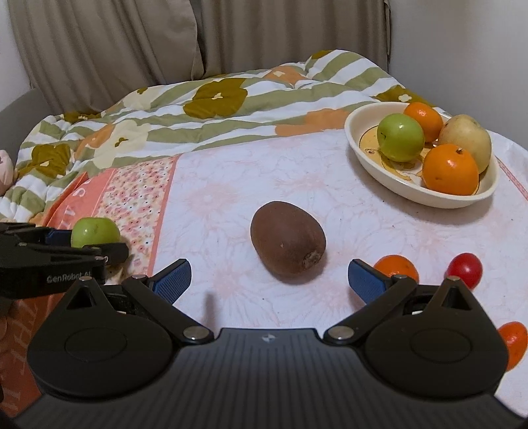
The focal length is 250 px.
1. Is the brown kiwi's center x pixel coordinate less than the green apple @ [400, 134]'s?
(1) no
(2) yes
2
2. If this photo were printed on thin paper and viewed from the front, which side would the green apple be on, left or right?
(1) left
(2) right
2
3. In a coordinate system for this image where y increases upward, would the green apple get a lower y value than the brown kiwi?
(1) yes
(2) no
2
